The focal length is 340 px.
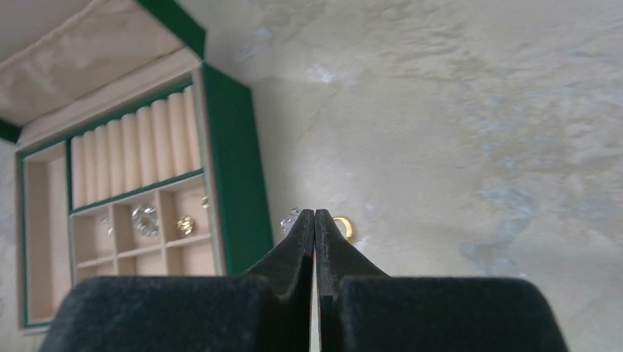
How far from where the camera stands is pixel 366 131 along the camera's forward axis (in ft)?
0.805

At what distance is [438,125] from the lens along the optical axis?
0.739 feet

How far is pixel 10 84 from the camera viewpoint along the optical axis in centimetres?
26.8

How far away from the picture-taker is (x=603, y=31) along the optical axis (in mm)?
193

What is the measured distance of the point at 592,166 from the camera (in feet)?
0.616

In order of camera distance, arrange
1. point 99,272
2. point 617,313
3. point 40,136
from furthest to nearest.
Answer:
point 40,136 → point 99,272 → point 617,313

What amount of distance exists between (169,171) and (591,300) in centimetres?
27.2

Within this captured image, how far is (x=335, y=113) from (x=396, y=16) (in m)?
0.081

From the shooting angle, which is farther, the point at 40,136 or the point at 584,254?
the point at 40,136

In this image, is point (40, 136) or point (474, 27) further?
point (40, 136)

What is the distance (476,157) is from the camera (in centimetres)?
21.4

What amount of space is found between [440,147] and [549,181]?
6.5cm

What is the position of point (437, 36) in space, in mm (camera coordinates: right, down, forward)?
(86, -95, 232)

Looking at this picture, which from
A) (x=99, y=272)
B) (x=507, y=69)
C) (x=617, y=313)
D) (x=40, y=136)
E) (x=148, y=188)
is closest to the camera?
(x=617, y=313)

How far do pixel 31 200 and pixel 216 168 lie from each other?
21.6 cm

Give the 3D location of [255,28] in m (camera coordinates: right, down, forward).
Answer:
(-0.048, -0.127, 0.297)

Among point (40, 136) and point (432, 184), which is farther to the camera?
point (40, 136)

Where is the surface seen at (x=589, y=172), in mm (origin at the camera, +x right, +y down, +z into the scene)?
(157, -2, 188)

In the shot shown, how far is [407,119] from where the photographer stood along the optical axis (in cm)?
23.4

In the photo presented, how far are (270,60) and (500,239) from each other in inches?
8.53

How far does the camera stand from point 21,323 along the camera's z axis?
0.291 meters

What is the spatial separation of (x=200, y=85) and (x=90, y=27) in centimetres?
8.0

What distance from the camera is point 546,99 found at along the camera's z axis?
7.91 inches
